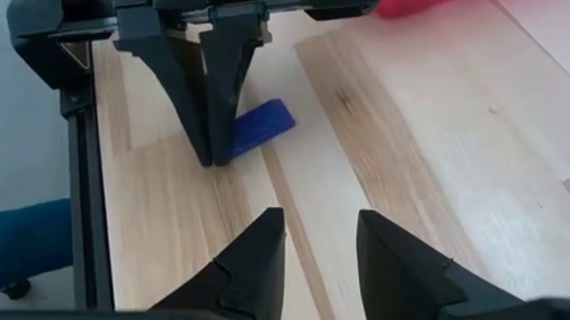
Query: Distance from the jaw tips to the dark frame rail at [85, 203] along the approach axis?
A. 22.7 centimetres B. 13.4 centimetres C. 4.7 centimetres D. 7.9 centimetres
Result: B
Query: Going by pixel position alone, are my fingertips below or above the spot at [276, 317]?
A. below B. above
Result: B
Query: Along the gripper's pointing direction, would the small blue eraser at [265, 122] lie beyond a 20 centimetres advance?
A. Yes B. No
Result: B
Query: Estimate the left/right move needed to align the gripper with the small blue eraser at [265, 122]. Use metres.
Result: left by 0.018 metres
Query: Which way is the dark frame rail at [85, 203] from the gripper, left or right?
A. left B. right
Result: A
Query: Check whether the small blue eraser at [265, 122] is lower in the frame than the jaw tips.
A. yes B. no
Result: B
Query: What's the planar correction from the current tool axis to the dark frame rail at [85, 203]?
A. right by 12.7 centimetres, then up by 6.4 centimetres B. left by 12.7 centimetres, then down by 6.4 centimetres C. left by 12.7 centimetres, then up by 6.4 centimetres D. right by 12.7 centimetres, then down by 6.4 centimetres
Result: B
